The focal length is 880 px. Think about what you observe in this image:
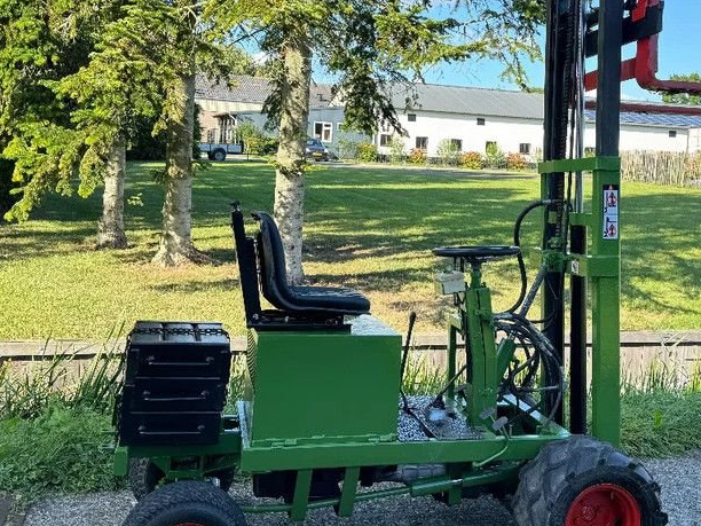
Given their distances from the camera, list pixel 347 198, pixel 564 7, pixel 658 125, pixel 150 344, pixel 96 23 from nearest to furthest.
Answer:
1. pixel 150 344
2. pixel 564 7
3. pixel 96 23
4. pixel 347 198
5. pixel 658 125

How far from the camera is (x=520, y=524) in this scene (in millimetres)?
3553

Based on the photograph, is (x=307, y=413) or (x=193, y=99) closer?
(x=307, y=413)

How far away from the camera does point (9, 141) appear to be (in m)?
11.2

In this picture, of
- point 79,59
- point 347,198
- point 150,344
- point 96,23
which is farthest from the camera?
point 347,198

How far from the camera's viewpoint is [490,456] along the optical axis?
370cm

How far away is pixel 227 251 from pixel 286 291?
1151 centimetres

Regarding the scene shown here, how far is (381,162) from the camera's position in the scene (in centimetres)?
5457

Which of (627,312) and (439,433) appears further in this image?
(627,312)

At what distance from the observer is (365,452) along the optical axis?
3.51 m

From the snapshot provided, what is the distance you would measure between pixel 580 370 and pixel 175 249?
980 centimetres

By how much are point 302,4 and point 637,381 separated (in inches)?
160

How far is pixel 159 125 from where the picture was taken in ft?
32.0

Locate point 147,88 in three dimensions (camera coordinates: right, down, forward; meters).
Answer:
(-2.01, -1.74, 8.98)

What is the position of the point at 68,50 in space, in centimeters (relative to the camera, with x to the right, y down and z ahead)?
(-358, -272, 1161)

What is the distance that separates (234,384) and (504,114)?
60419 mm

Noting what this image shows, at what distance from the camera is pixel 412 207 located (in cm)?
2346

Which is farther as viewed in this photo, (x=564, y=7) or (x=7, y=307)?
(x=7, y=307)

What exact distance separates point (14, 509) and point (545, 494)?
8.10 feet

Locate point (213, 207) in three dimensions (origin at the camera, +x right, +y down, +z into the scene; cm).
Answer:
(-331, -136, 2203)

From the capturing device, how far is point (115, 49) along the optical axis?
342 inches

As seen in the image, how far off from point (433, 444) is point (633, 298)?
8.65 metres

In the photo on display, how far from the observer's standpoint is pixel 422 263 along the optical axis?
14.1 m
